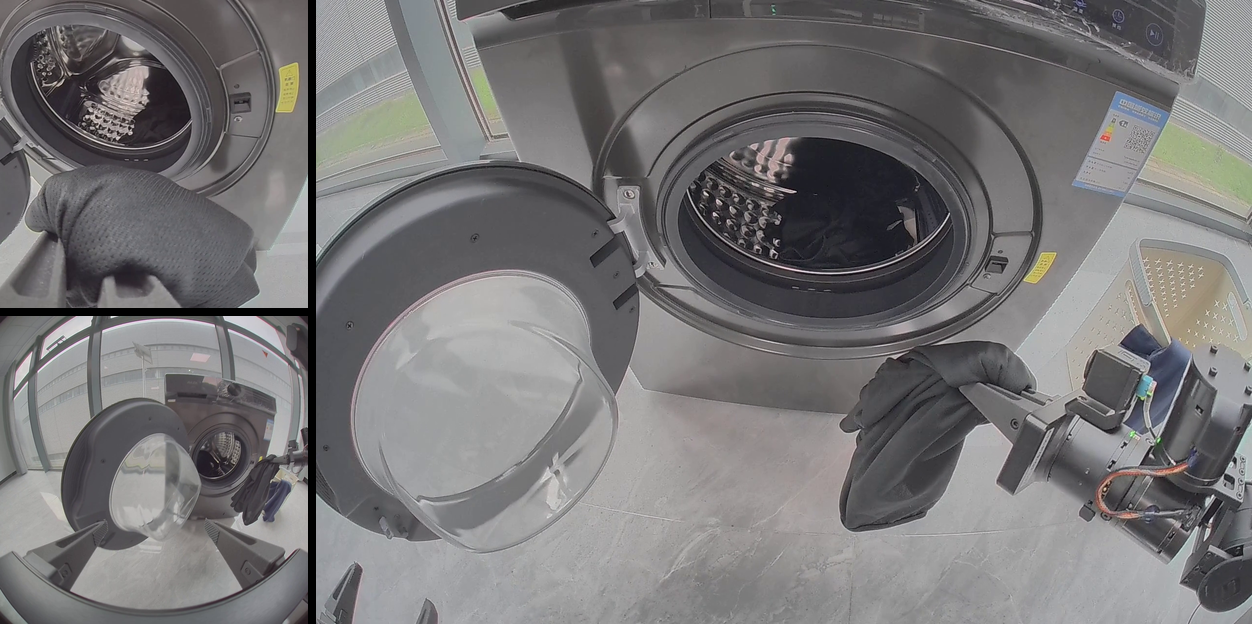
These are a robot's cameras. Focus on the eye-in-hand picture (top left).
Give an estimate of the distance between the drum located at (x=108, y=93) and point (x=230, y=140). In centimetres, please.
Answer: 44.6 cm.
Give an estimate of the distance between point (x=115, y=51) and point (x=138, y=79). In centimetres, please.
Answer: 10.3 cm.
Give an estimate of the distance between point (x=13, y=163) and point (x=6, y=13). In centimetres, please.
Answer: 28.7 cm.
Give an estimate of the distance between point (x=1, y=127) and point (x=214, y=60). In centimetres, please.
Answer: 36.7 cm.
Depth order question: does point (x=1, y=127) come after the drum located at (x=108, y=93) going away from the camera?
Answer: Nope.
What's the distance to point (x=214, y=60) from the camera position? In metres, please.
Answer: 0.193 m.
